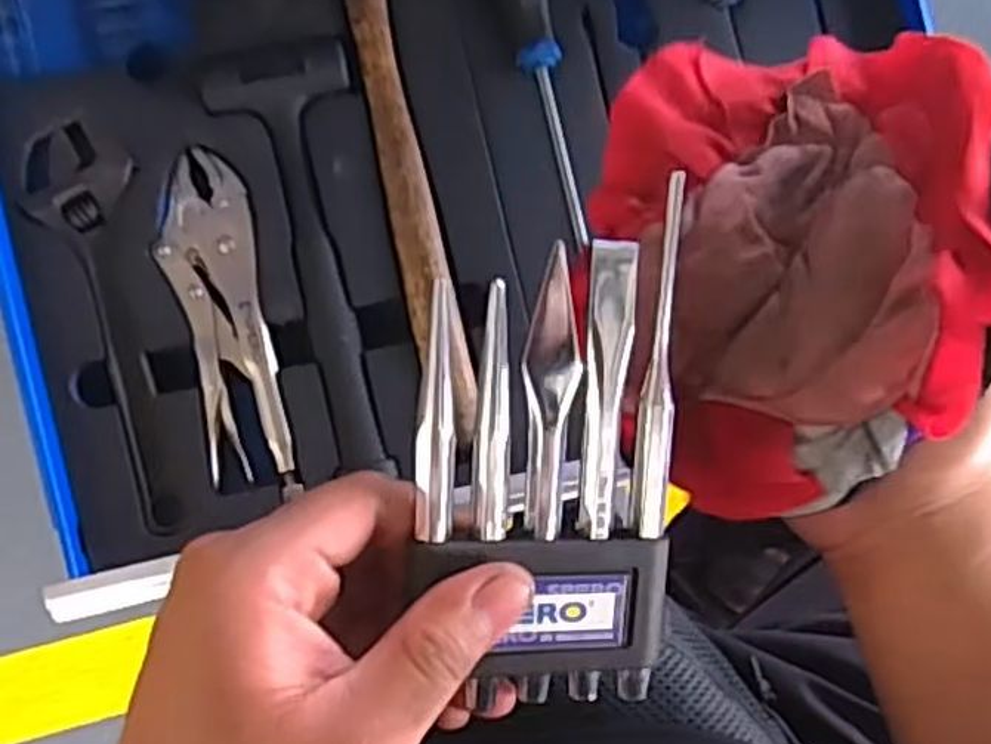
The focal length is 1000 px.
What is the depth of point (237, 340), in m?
0.605
